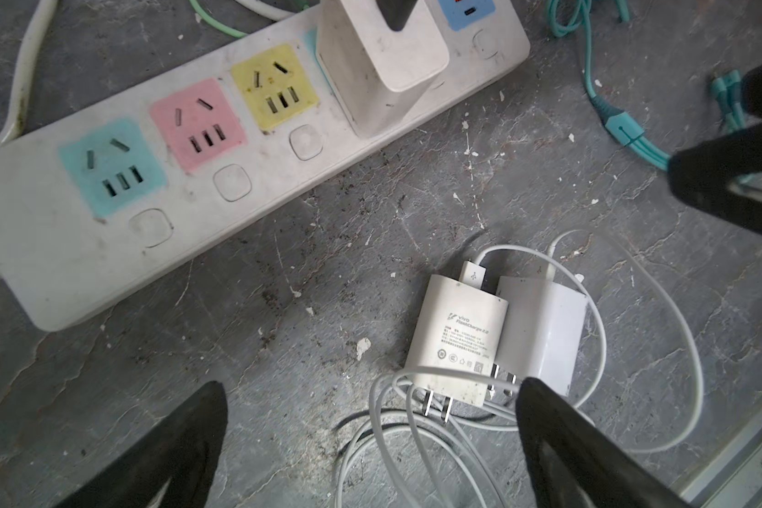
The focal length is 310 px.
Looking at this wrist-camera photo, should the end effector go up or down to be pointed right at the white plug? up
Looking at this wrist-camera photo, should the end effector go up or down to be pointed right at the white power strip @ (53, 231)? up
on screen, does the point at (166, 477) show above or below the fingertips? below
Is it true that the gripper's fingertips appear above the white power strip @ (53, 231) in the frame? no
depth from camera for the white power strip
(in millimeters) about 138 mm
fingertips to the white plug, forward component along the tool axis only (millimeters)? about 69 mm
